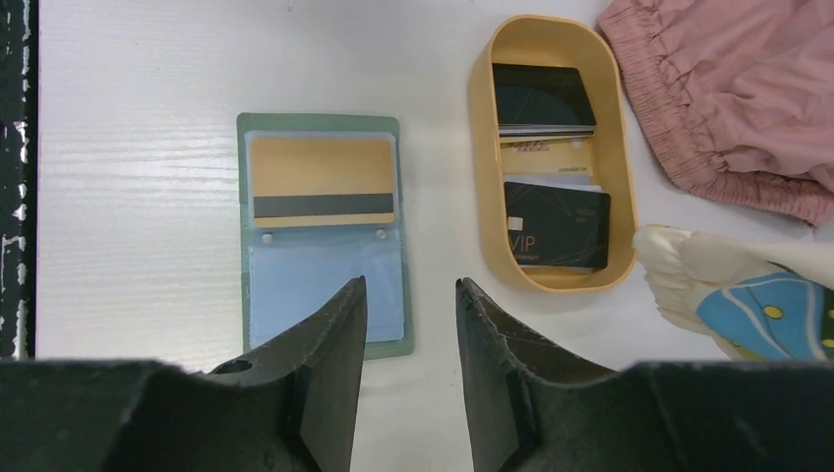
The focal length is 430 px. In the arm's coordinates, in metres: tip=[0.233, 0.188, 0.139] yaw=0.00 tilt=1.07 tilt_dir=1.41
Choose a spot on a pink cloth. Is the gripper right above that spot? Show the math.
Pink cloth: at (725, 61)
Going straight down, the gripper lands at: (356, 294)
Gap right in the picture ≈ 0.284 m
Gap up in the picture ≈ 0.185 m
Picture right, in the arm's axes = (cos(yaw), sin(yaw)) = (cos(0.00), sin(0.00)) = (1.000, 0.000)
Picture up, in the arm's axes = (-sin(yaw), cos(yaw)) = (0.000, 1.000)
Move = gap right × picture right + gap up × picture up = 0.284 × (1.000, 0.000) + 0.185 × (0.000, 1.000) = (0.284, 0.185) m
Target = tip + move = (0.233, 0.188) + (0.284, 0.185) = (0.517, 0.373) m
Length of the move = √(0.284² + 0.185²) = 0.339 m
Lined up (within 0.02 m)? 0.339 ≥ 0.02, so no
